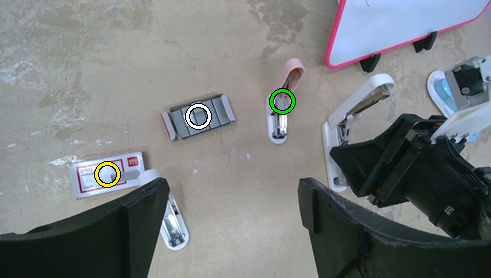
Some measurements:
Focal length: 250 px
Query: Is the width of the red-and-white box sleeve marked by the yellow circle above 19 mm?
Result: yes
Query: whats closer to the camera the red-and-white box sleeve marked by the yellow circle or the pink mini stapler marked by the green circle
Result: the red-and-white box sleeve
